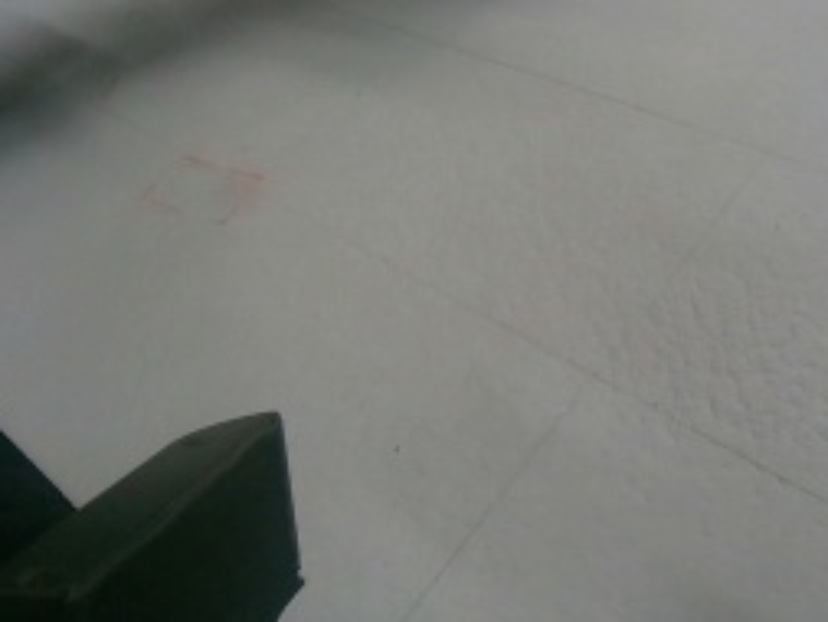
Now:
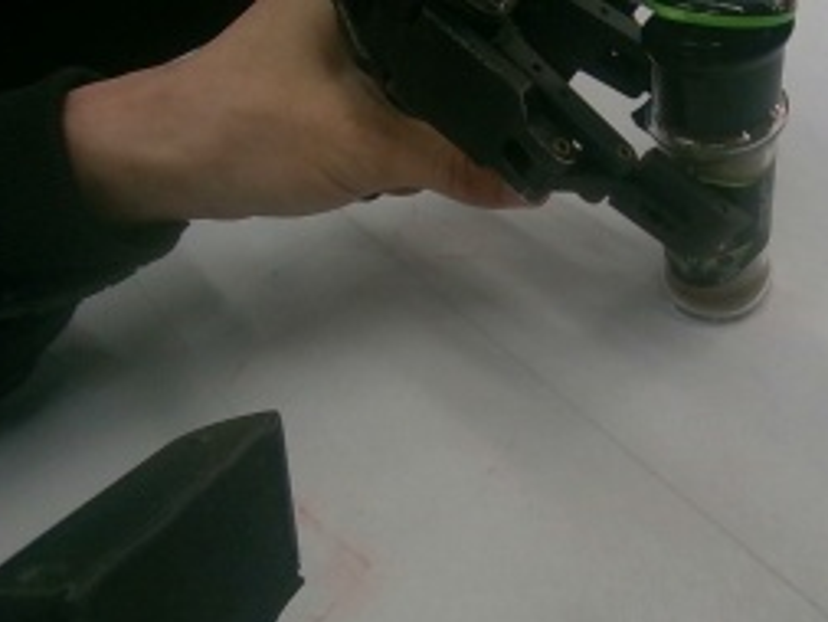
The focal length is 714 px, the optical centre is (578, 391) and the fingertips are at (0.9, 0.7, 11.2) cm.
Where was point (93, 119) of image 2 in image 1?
out of view
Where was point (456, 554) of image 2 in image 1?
[338, 152]
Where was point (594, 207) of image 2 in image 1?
out of view
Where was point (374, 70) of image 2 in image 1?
out of view
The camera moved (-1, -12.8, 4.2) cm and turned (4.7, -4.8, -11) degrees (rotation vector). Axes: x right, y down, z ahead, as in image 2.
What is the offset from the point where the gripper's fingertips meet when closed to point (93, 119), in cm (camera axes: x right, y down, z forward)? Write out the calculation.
Same point in image 1: out of view, so can't triangulate
Estimated depth ~ 21.0 cm
Right of the camera ~ -14.4 cm
Down from the camera ~ -8.1 cm
Offset = (right, down, depth) - fingertips = (-14.4, -8.1, 21.0) - (0.9, 0.7, 11.2) = (-15.3, -8.8, 9.8) cm
Between the fingers? no
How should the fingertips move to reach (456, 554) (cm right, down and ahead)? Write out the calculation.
Same point in image 1: (338, 152)
Lens distortion: small
Corrected for the turn = (338, 152) rotated by (-4.7, 4.8, 11) degrees = (449, 186)
Disparity in y = 186 - 554 = -368 px
Pixels from centre = 186 - 391 = -205 px
Depth = (focal length * move down - pixels from centre * move ahead) / disparity = (714 * (-12.8) - (-205) * 4.2) / (-368) = (-9139.2 - (-861)) / (-368) = -8278.2 / (-368) = 22.5 cm
Right of the camera = (x - centre x) * depth / focal length = (456 - 578) * 22.5 / 714 = -3.8 cm
Down from the camera = (y - centre y) * depth / focal length = (554 - 391) * 22.5 / 714 = 5.1 cm
Offset = (right, down, depth) - fingertips = (-3.8, 5.1, 22.5) - (0.9, 0.7, 11.2) = (-4.7, 4.4, 11.3) cm
Between the fingers? no
